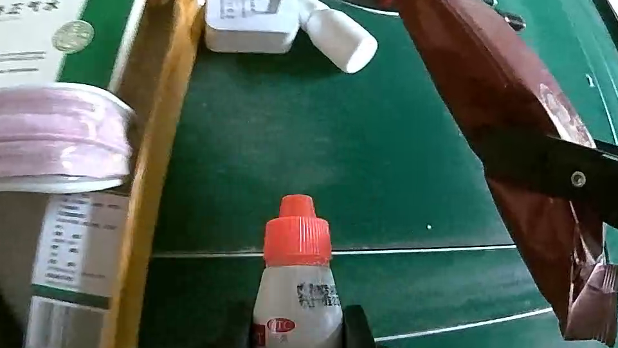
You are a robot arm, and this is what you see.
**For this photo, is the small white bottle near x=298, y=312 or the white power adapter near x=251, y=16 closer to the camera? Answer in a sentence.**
When the small white bottle near x=298, y=312 and the white power adapter near x=251, y=16 are compared by distance to the camera, the closer is the small white bottle.

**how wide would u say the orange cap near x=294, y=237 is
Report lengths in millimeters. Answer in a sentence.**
The orange cap near x=294, y=237 is roughly 19 millimeters across.

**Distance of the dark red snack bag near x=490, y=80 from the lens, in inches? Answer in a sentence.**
Relative to the camera, the dark red snack bag near x=490, y=80 sits at a depth of 4.5 inches.

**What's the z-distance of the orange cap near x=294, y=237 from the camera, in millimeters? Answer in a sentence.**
The camera sees the orange cap near x=294, y=237 at a depth of 114 millimeters.

